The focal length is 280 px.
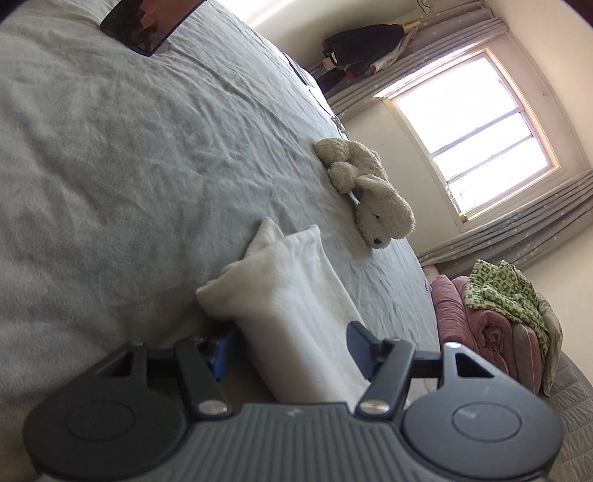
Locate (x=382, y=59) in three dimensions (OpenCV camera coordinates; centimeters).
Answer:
(75.1, -169.7, 178.6)

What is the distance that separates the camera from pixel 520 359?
2.519 feet

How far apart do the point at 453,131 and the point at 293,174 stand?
8.261 ft

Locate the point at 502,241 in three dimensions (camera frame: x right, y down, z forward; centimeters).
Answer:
(182.5, -17.6, 191.2)

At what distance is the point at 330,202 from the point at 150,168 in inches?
12.84

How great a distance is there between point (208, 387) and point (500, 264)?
139.3cm

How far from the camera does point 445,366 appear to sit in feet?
0.245

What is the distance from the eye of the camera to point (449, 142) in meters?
2.107

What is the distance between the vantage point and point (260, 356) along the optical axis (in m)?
0.130

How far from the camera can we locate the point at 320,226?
13.64 inches

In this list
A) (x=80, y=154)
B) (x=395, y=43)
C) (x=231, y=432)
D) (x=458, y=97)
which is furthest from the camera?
(x=458, y=97)

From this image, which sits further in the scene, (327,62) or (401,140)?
(401,140)

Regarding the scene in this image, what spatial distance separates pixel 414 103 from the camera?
212.8 centimetres

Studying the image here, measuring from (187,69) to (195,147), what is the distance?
138 mm

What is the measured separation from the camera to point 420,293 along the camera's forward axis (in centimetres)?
95.4

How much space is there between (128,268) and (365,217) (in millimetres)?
477

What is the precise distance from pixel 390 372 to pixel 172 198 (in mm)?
145

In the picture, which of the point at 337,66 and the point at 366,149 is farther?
the point at 337,66

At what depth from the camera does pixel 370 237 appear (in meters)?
0.530

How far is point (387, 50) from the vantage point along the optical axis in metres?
1.738

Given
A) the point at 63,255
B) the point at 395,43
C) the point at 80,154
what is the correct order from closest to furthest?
1. the point at 63,255
2. the point at 80,154
3. the point at 395,43

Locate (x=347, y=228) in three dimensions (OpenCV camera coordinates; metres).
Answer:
(0.090, -0.054, 0.452)

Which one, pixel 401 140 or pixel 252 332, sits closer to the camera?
pixel 252 332
